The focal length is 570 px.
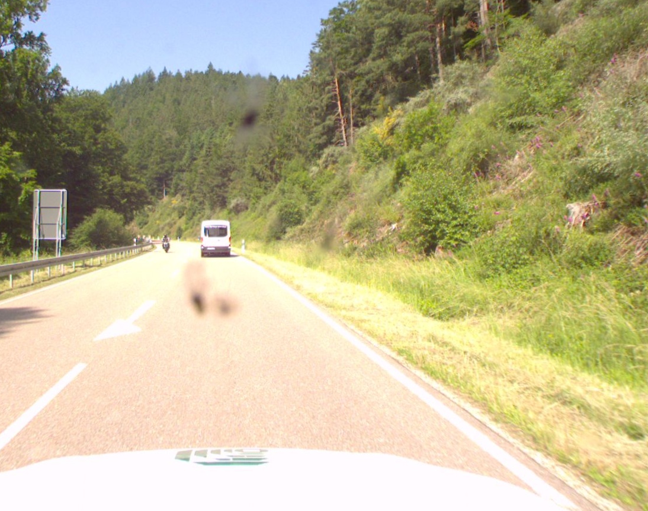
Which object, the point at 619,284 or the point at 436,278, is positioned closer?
the point at 619,284

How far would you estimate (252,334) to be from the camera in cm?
876

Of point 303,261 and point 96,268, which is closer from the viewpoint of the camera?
point 96,268

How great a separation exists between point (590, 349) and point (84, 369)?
234 inches

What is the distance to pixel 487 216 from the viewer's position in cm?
1800

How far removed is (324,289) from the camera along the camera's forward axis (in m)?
15.0

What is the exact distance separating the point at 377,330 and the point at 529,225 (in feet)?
26.7

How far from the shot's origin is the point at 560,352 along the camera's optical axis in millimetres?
7844

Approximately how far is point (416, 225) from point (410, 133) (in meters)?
12.4

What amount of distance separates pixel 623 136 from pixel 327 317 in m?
6.98

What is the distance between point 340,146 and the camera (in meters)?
79.9

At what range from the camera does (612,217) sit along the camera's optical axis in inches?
505

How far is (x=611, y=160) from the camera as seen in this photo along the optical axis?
11.8 metres

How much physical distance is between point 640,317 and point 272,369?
14.3 feet

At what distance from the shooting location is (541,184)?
1677 cm

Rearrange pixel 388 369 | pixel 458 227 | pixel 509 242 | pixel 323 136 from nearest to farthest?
pixel 388 369
pixel 509 242
pixel 458 227
pixel 323 136

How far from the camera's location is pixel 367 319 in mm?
10354

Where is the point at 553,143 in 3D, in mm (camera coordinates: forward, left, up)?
(19242, -6751, 3441)

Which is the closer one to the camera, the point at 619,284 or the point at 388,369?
the point at 388,369

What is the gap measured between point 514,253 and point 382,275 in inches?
169

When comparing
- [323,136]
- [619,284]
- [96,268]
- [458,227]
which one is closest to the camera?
[619,284]

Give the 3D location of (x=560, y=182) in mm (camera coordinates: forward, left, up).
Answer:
(15245, -5493, 1782)

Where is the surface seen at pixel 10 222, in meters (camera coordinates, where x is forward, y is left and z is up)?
(39.75, 23.84, 2.40)
